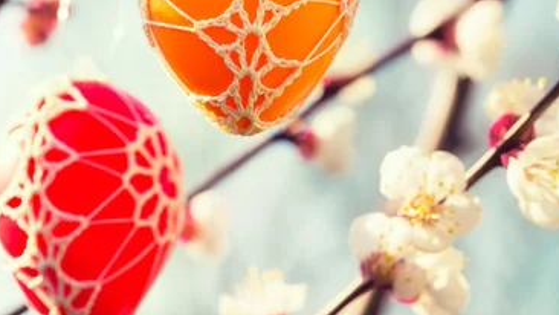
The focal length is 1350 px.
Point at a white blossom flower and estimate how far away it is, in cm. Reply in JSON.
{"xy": [429, 196], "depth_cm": 28.9}
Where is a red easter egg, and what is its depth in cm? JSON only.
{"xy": [87, 204], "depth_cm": 29.2}
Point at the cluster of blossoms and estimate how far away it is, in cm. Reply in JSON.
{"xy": [419, 234], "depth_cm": 29.1}
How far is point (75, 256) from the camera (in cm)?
29.0
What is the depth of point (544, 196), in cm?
28.8
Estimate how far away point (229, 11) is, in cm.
27.6
